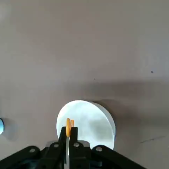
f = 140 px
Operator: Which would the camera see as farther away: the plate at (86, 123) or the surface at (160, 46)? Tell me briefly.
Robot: That would be the plate at (86, 123).
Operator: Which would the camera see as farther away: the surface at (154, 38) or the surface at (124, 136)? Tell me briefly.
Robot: That would be the surface at (124, 136).
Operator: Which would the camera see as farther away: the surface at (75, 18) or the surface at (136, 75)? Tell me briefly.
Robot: That would be the surface at (75, 18).
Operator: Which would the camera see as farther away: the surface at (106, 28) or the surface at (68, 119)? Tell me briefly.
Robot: That would be the surface at (106, 28).
